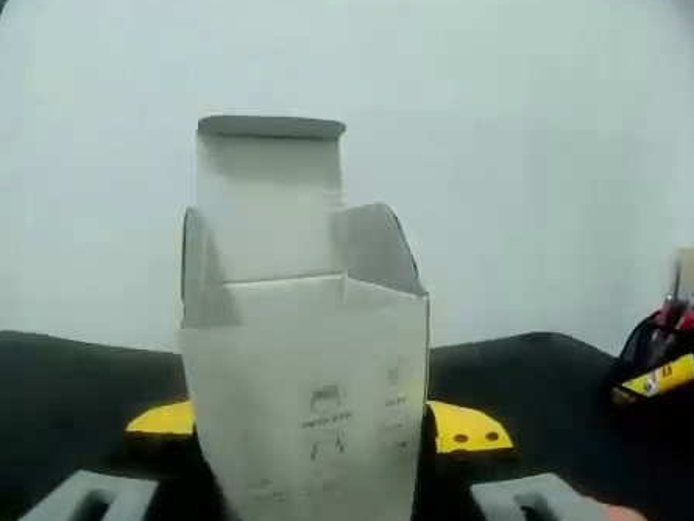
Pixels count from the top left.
The distance between the lens and the surface at (x=170, y=228) is 0.466 metres.
The z-distance from the camera to the surface at (x=130, y=239) is 0.459 metres.
The camera is separated from the surface at (x=520, y=217) by 0.525 metres.
Comparing the surface at (x=74, y=197) with the surface at (x=332, y=474), the object at greater depth is the surface at (x=74, y=197).
The surface at (x=233, y=364) has a depth from the camera of 0.071 metres.
Seen from the camera, the surface at (x=426, y=214) lies at a depth of 0.508 metres.
